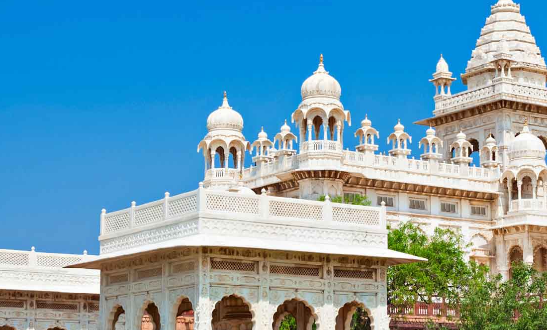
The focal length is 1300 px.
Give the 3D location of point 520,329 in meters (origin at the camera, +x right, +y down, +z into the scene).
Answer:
(5.86, 3.88, 30.42)

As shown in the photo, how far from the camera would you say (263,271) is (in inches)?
1022

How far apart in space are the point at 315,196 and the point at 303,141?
2241mm

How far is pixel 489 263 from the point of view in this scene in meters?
53.8

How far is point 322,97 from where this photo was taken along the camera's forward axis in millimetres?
49548

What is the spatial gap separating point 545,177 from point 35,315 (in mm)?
26196

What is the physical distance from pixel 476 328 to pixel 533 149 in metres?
23.9

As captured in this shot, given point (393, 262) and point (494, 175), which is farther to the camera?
point (494, 175)

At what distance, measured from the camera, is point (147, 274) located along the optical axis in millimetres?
26979

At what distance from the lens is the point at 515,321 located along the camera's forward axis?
31942mm

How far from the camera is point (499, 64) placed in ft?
199

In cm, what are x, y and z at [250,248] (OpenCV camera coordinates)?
(-45, 163, 2536)

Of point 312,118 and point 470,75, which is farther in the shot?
point 470,75

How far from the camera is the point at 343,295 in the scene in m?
27.0

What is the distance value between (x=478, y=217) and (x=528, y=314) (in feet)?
79.9

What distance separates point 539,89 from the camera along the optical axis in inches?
2408

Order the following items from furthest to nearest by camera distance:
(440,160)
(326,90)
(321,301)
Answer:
(440,160), (326,90), (321,301)

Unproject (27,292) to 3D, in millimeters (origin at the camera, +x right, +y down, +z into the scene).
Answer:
(-6586, 3415, 34996)

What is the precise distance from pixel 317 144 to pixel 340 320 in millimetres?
21407

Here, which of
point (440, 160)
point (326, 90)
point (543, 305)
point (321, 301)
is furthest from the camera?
point (440, 160)

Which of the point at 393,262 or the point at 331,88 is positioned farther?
the point at 331,88

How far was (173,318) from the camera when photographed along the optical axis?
2596cm

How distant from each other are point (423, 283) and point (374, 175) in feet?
34.3
